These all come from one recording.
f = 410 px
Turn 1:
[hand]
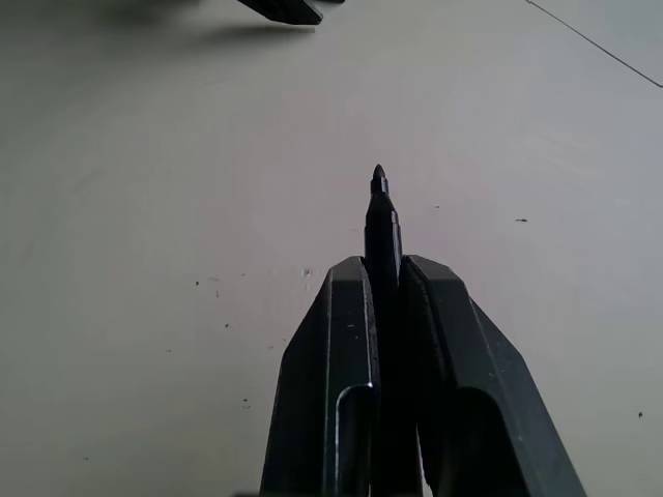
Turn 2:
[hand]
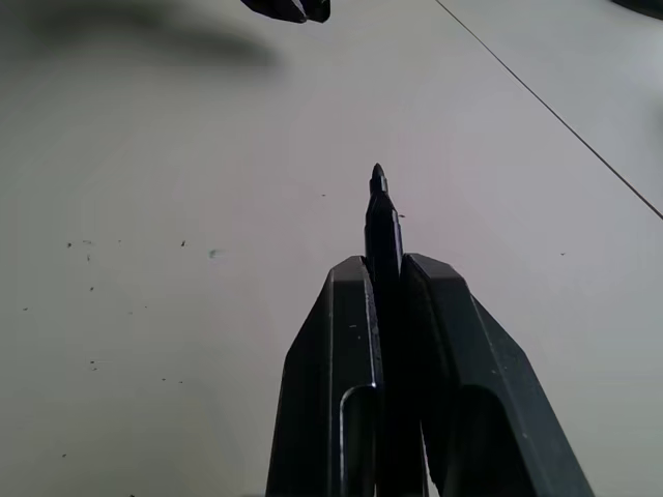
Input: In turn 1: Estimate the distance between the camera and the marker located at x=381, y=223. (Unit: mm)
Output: about 95 millimetres
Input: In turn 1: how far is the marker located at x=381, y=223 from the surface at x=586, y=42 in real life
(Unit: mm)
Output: about 230 millimetres
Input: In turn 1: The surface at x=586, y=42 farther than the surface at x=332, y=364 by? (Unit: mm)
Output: about 176 millimetres
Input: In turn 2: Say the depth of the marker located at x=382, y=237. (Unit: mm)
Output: about 90 millimetres
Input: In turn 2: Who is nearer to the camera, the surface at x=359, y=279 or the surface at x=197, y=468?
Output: the surface at x=359, y=279
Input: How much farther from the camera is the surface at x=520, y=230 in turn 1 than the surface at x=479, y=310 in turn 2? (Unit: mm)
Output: 93 millimetres
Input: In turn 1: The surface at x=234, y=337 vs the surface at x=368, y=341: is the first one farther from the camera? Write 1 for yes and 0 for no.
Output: 1
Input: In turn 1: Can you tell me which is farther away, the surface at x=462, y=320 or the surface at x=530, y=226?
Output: the surface at x=530, y=226
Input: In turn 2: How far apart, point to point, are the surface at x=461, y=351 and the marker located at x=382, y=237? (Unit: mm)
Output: about 35 millimetres
